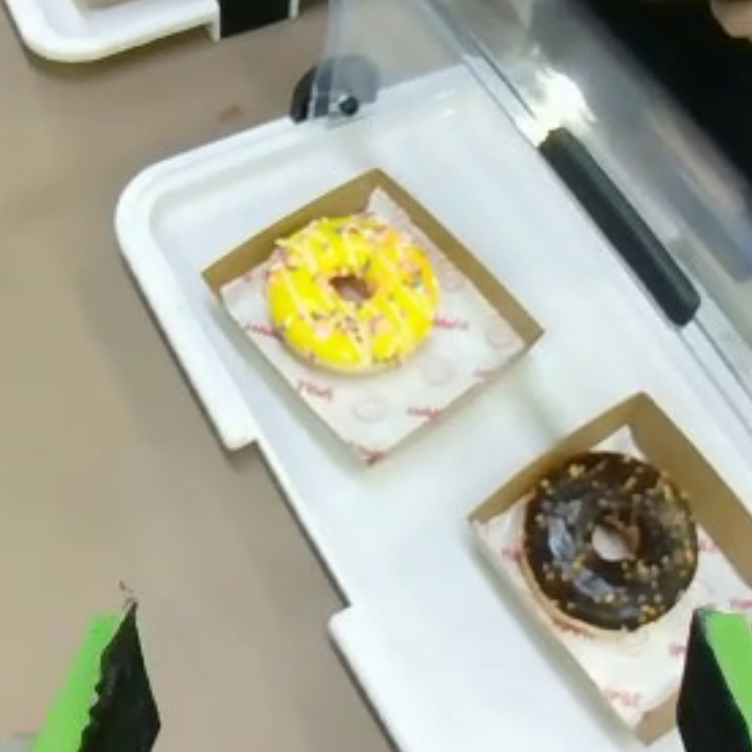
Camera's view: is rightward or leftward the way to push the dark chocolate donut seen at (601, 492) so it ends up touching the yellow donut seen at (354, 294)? Leftward
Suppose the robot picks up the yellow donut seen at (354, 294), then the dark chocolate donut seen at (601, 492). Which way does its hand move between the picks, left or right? Right
